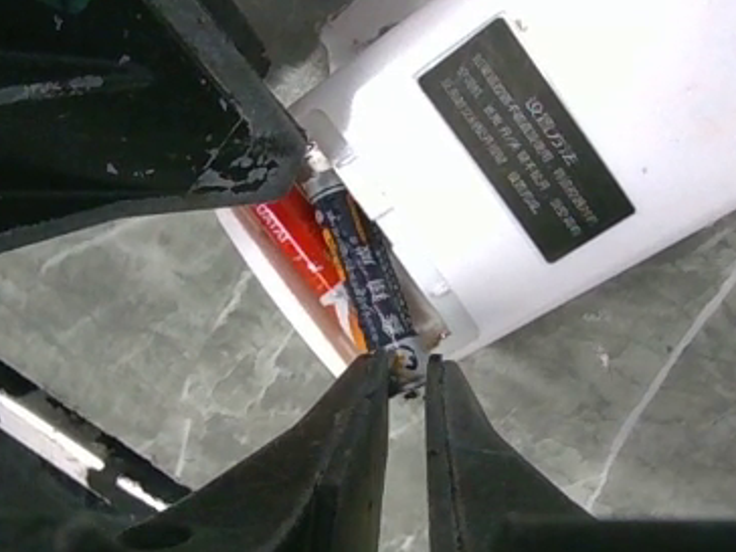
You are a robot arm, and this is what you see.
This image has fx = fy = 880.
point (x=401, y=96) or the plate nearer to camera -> I can't spot any plate.
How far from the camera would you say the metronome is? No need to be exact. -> I don't see a metronome.
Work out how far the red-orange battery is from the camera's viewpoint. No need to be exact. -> approx. 6 in
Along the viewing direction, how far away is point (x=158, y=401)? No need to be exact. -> approx. 8 in
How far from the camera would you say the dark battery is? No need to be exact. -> approx. 6 in
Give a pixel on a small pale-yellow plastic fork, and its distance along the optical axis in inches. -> I don't see any small pale-yellow plastic fork in this image.
